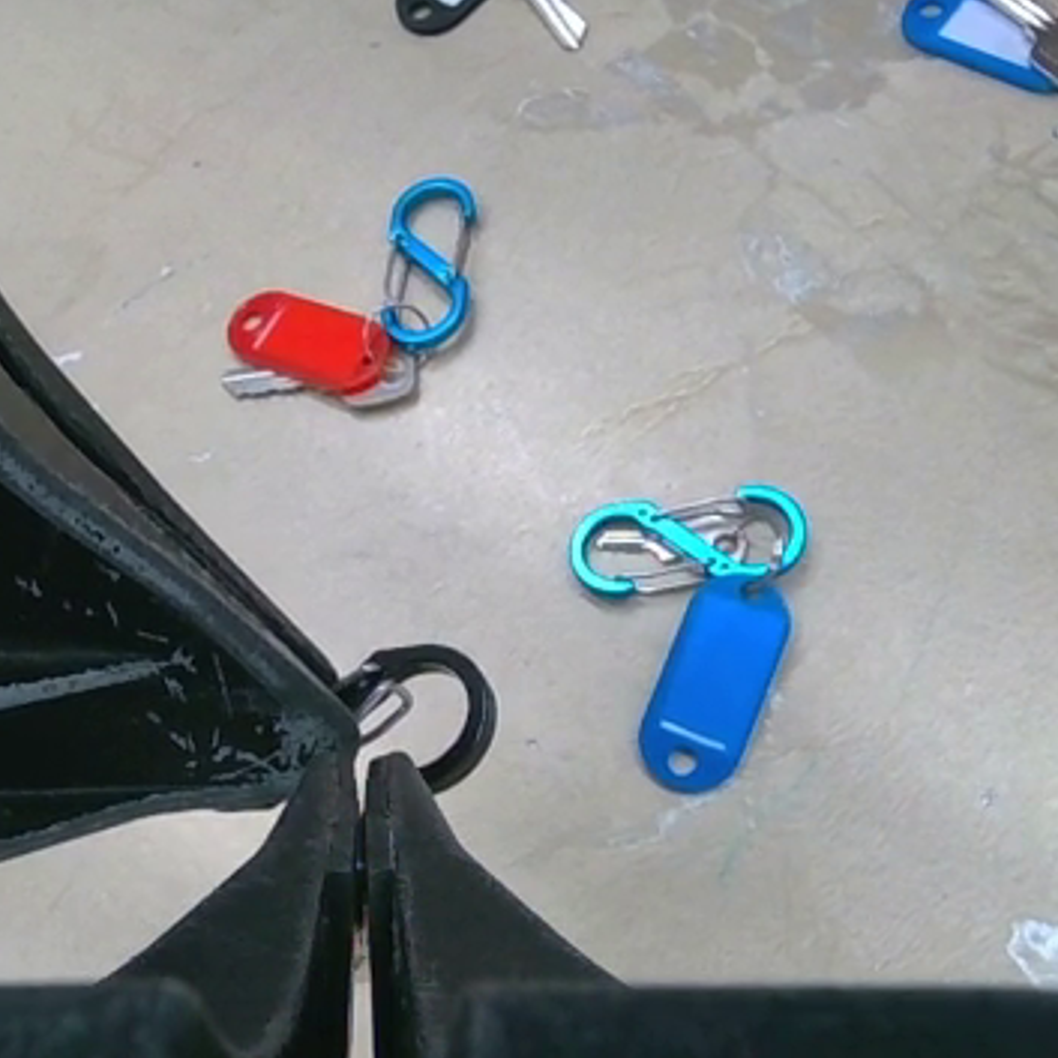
How wide is the blue-tagged key at column 726, row 651 from the gripper's point of view?

2.1 centimeters

Let me know the length of the blue-tagged key at column 726, row 651.

4.8 centimeters

How wide is the red-tagged key at column 313, row 343 where the fingers would close on it?

2.1 centimeters

I'd like to know the distance between the blue clip at column 442, row 187 and the red-tagged key at column 313, row 343.

5.5 centimeters

Of the blue-tagged key at column 726, row 651 and the blue clip at column 442, row 187, which is a longer way from the camera?

the blue clip

